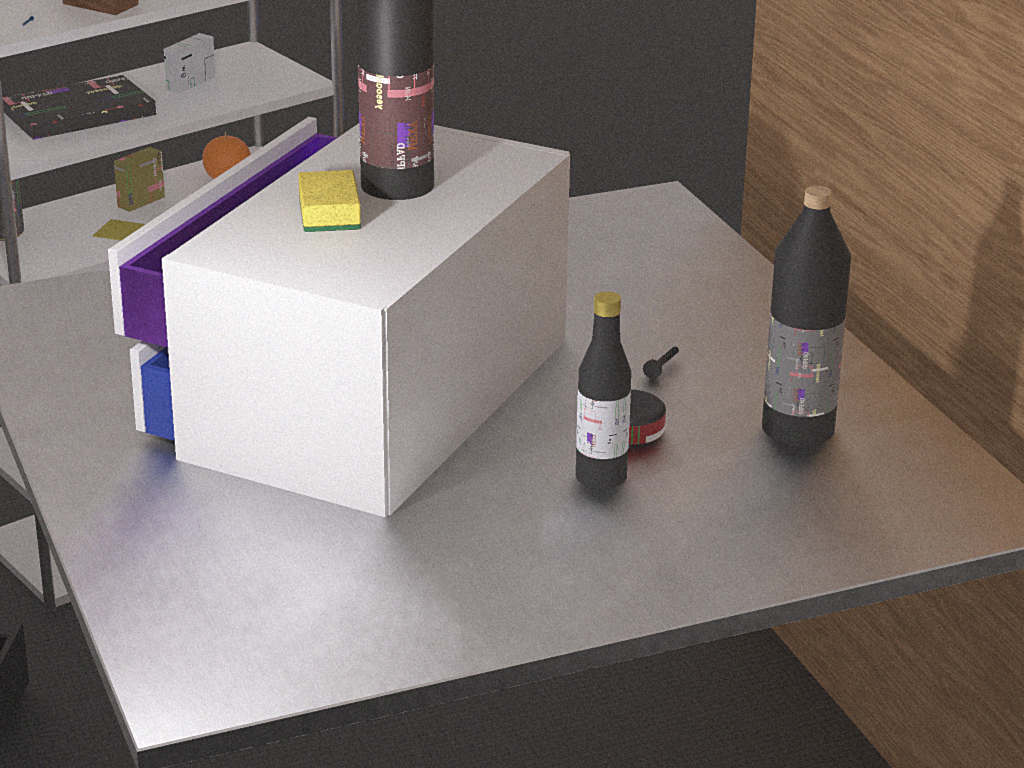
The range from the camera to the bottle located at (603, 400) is 2.50m.
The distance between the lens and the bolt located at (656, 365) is 2.78m.
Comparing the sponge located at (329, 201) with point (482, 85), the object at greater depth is point (482, 85).
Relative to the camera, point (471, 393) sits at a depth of 2.64m.
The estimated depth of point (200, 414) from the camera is 2.55m.
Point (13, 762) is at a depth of 3.25m.
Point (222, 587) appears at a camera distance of 2.37m.
